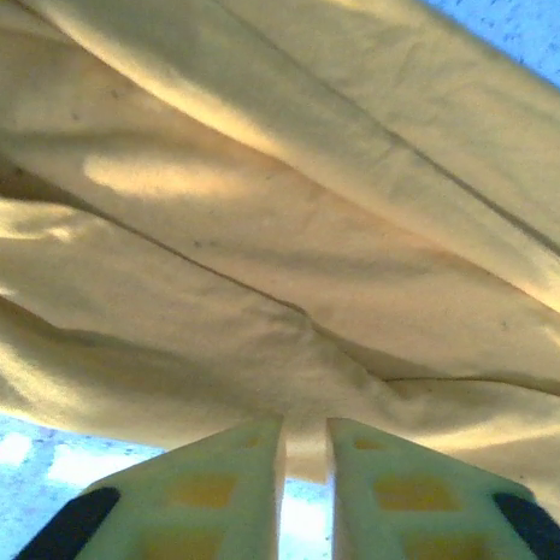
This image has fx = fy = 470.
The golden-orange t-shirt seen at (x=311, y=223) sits 0.122 meters from the gripper's fingertips.
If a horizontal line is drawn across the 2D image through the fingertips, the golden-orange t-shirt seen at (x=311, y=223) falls above it.
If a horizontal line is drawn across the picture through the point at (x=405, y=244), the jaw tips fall below it.
